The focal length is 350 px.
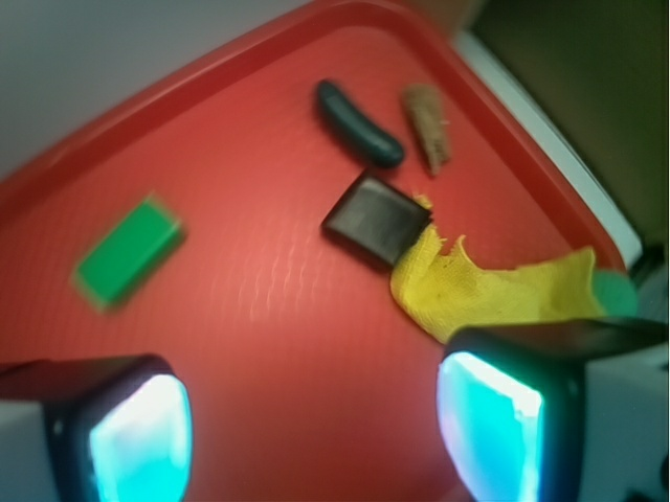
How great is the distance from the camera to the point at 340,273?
0.205 metres

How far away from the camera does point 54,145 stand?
20.3cm

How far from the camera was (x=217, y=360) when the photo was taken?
19.2 cm

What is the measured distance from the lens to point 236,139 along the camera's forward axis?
21.7cm

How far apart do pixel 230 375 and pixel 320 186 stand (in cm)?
12.3

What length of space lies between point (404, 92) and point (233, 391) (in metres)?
0.215

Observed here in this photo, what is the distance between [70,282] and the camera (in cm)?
19.4

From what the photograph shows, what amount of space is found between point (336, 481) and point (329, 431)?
0.028 m

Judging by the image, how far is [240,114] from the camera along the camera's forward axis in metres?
0.220

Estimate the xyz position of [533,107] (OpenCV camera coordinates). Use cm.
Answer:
(15.8, -11.0, 24.3)

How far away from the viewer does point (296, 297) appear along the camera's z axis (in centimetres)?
20.1

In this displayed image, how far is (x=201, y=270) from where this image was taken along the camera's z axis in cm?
20.0

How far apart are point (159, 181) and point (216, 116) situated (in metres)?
0.055

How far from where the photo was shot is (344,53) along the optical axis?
23.3 cm

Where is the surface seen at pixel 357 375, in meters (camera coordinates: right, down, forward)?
(0.022, 0.068, 0.196)

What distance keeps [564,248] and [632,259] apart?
0.066m

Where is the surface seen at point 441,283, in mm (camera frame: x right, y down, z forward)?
(71, 16, 198)

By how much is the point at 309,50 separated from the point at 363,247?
146 mm
